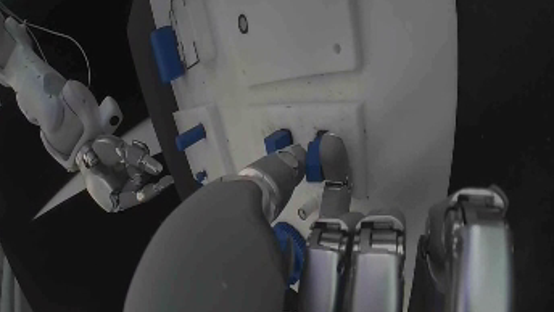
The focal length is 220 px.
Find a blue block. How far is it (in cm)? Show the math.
Pixel: (165, 41)
Endpoints: (159, 27), (173, 79)
Apparent size = √((173 − 159)² + (79 − 27)²) = 54 px
Actual size ≈ 5.8 cm
Depth = focal length × actual size / apparent size = 220 × 5.8 / 54 = 23.6 cm
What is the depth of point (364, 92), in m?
0.111
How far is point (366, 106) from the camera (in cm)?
11.4
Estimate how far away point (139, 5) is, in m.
0.334
